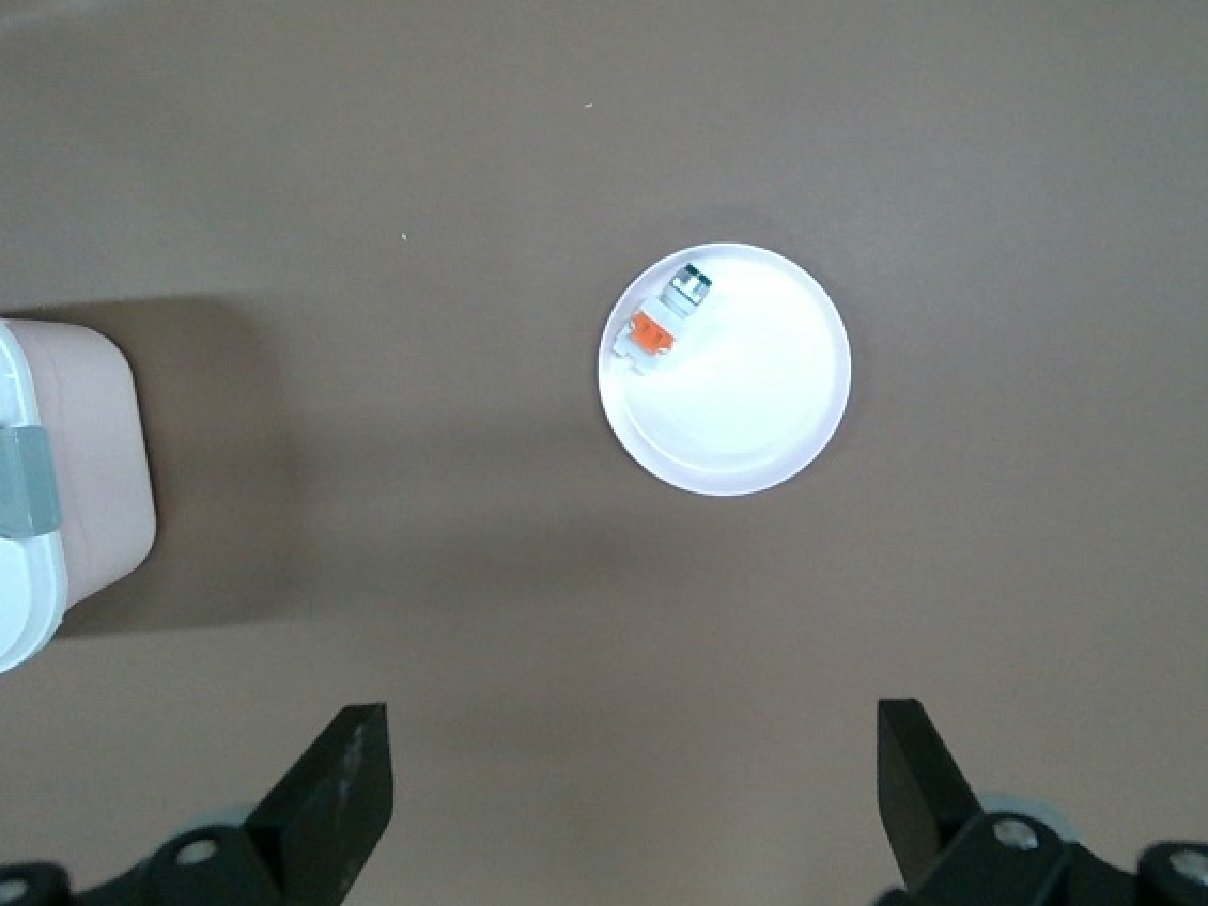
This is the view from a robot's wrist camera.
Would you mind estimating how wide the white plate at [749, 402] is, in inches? 7.3 inches.
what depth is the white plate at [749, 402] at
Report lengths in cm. 62.1 centimetres.
